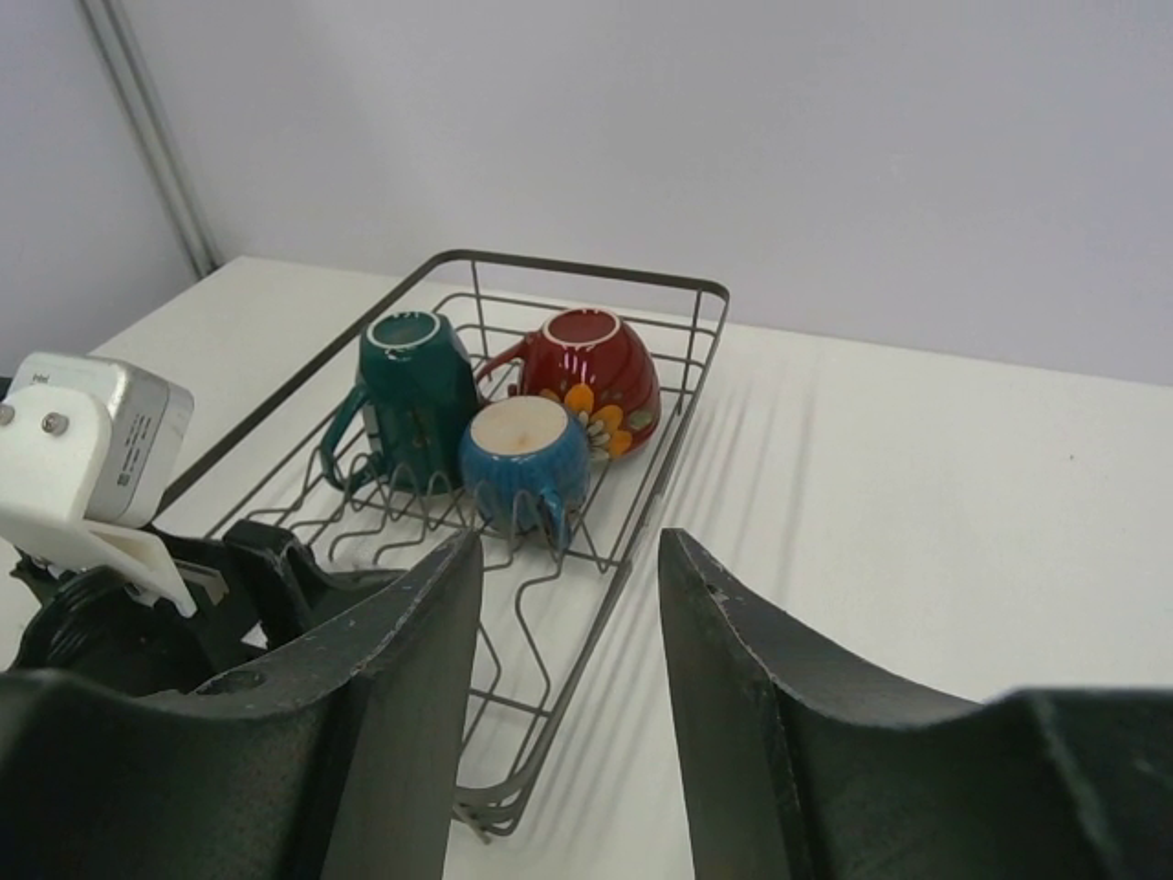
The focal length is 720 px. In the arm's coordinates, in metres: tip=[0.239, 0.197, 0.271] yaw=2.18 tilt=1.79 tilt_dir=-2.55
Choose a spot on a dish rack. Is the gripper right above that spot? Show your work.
Dish rack: at (552, 600)
Where the gripper would land: below the image
Offset right in the image ≈ -0.028 m
Offset up in the image ≈ 0.199 m
Image right, in the arm's axes = (cos(yaw), sin(yaw)) = (cos(2.18), sin(2.18)) = (-0.572, 0.820)
Image up, in the arm's axes = (-sin(yaw), cos(yaw)) = (-0.820, -0.572)
Move = offset right * image right + offset up * image up = -0.028 * (-0.572, 0.820) + 0.199 * (-0.820, -0.572) = (-0.147, -0.137) m
Target = tip + move = (0.239, 0.197) + (-0.147, -0.137) = (0.092, 0.060) m
Length of the move = sqrt((-0.147)^2 + (-0.137)^2) = 0.201 m
Lined up (within 0.02 m)? 0.201 >= 0.02, so no
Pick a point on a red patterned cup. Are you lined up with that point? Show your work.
Red patterned cup: at (583, 362)
Where the gripper would land: below the image
Offset right in the image ≈ -0.002 m
Offset up in the image ≈ 0.321 m
Image right, in the arm's axes = (cos(yaw), sin(yaw)) = (cos(2.18), sin(2.18)) = (-0.572, 0.820)
Image up, in the arm's axes = (-sin(yaw), cos(yaw)) = (-0.820, -0.572)
Move = offset right * image right + offset up * image up = -0.002 * (-0.572, 0.820) + 0.321 * (-0.820, -0.572) = (-0.262, -0.185) m
Target = tip + move = (0.239, 0.197) + (-0.262, -0.185) = (-0.023, 0.012) m
Length of the move = sqrt((-0.262)^2 + (-0.185)^2) = 0.321 m
Lined up (within 0.02 m)? 0.321 >= 0.02, so no
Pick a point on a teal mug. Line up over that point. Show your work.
Teal mug: at (416, 398)
Where the gripper would land: below the image
Offset right in the image ≈ -0.108 m
Offset up in the image ≈ 0.273 m
Image right, in the arm's axes = (cos(yaw), sin(yaw)) = (cos(2.18), sin(2.18)) = (-0.572, 0.820)
Image up, in the arm's axes = (-sin(yaw), cos(yaw)) = (-0.820, -0.572)
Move = offset right * image right + offset up * image up = -0.108 * (-0.572, 0.820) + 0.273 * (-0.820, -0.572) = (-0.162, -0.245) m
Target = tip + move = (0.239, 0.197) + (-0.162, -0.245) = (0.077, -0.048) m
Length of the move = sqrt((-0.162)^2 + (-0.245)^2) = 0.294 m
Lined up to begin with (within 0.02 m)? 0.294 >= 0.02, so no
